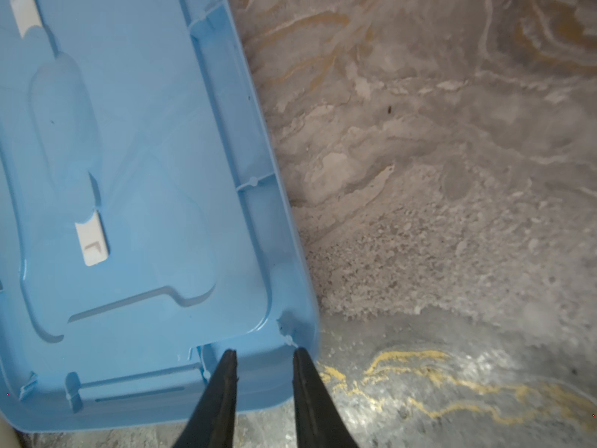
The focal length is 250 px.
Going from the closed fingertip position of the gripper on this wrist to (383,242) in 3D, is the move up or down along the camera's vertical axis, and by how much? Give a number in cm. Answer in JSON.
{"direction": "up", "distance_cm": 4.2}

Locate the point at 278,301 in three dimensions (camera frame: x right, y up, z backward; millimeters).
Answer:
(-11, -35, -120)

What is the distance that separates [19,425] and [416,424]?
0.789 ft

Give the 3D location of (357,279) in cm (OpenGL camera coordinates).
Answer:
(2.5, -2.3, -11.7)

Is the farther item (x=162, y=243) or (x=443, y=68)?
(x=162, y=243)

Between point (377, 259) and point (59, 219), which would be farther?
point (59, 219)

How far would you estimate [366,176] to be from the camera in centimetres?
11.3

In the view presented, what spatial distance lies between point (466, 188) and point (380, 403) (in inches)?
3.71

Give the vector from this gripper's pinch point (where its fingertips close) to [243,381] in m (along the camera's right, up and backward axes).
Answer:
(-0.014, -0.024, -0.029)

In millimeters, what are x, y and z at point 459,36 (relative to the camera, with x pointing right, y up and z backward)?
(60, 67, -103)

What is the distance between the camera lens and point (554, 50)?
9.9 cm

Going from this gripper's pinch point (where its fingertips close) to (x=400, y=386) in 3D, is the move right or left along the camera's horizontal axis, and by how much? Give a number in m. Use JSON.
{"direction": "right", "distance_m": 0.058}

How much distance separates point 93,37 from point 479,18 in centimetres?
18.4

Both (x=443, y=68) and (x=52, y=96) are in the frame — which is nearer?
(x=443, y=68)

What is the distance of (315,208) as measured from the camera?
117 millimetres

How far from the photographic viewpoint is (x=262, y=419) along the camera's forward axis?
0.433ft

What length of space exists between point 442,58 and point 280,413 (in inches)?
6.55

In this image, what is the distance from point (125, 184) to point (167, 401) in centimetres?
11.5

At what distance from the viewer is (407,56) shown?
0.11 m

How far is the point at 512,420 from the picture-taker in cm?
11.2

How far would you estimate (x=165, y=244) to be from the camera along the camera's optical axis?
126mm

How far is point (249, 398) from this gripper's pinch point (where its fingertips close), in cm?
3.8

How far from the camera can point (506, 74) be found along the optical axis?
0.10 meters

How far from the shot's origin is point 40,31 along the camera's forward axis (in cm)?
12.8

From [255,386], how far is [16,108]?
21.8 cm
